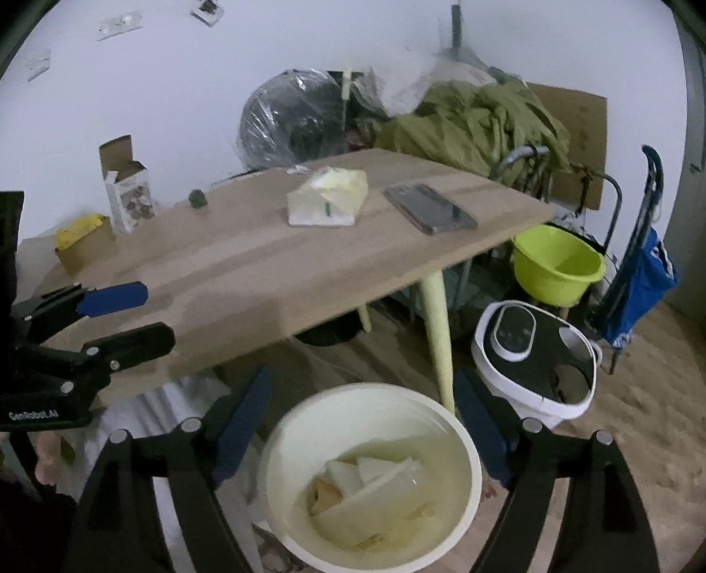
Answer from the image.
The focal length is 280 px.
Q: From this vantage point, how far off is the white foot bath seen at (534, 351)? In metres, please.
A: 0.603 metres
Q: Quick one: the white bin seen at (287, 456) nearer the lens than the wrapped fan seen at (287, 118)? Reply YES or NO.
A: YES
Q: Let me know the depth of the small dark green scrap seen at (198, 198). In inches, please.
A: 20.6 inches
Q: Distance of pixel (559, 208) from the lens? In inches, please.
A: 51.9 inches
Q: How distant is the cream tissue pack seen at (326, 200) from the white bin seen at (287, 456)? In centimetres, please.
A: 31.3 centimetres
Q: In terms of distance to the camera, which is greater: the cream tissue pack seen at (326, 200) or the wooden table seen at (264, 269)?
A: the cream tissue pack
